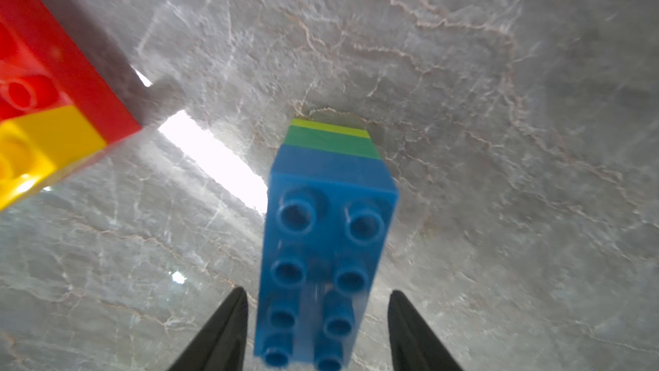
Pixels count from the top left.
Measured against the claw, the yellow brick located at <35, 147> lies left.
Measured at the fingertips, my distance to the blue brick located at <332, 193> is 2.1 inches.
